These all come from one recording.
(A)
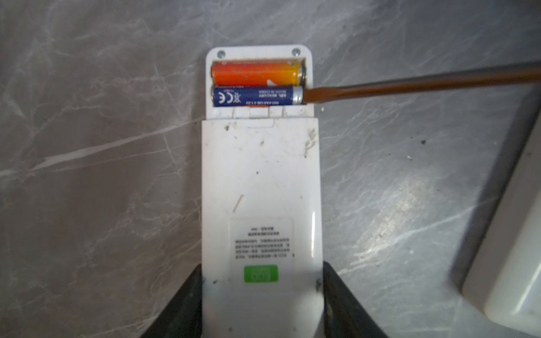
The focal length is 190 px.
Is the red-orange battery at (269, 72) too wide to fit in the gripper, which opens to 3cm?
no
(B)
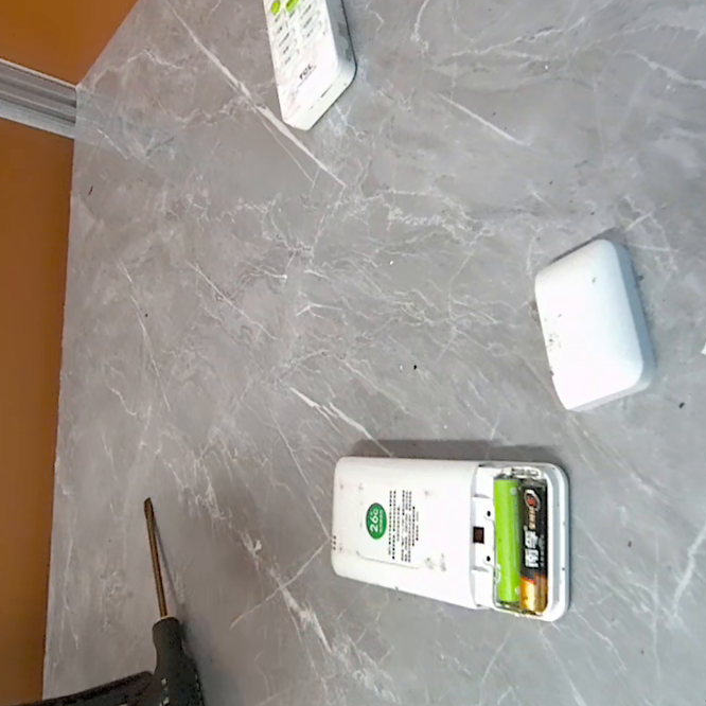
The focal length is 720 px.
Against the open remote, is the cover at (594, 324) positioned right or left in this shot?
right
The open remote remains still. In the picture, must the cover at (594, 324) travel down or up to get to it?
down
